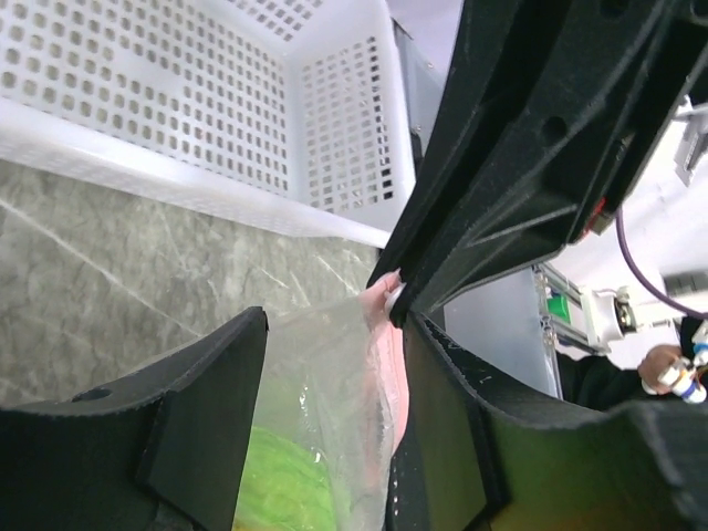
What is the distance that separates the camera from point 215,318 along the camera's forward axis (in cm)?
30.7

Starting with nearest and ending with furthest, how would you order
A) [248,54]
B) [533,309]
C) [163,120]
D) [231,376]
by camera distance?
1. [231,376]
2. [163,120]
3. [248,54]
4. [533,309]

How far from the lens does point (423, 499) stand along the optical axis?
0.438 metres

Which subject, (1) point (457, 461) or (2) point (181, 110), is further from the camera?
(2) point (181, 110)

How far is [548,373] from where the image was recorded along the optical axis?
82.3 centimetres

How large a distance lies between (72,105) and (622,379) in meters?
1.179

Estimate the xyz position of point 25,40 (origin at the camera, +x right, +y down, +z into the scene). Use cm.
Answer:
(-19.0, -13.2, 24.9)

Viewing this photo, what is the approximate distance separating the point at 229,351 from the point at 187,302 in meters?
0.205

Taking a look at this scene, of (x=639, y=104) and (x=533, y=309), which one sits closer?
(x=639, y=104)

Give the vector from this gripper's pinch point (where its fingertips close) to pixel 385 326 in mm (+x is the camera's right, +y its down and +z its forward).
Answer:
(18, 3, 6)

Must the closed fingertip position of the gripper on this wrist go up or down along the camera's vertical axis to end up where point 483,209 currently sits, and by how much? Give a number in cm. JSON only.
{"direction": "up", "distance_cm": 3.6}

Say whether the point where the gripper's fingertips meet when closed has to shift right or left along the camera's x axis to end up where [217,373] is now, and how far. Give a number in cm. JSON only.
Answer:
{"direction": "left", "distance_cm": 2.4}

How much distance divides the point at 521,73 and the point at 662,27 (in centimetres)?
3.7

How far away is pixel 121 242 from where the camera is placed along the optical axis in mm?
269

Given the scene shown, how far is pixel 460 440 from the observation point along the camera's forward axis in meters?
0.074

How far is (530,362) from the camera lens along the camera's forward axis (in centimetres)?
76.5

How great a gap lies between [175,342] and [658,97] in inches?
10.91

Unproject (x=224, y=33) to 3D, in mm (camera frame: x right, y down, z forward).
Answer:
(-111, -202, 370)

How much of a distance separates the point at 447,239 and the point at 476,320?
516mm

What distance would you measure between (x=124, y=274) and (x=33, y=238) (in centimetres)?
5.1

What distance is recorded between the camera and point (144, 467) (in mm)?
65

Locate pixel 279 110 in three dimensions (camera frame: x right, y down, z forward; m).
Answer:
(-0.068, -0.147, 0.402)

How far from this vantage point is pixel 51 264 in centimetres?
23.7

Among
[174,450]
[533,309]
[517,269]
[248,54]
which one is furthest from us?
[533,309]

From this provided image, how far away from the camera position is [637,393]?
39.15 inches

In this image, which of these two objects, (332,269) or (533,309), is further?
(533,309)

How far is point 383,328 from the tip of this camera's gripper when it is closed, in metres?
0.018
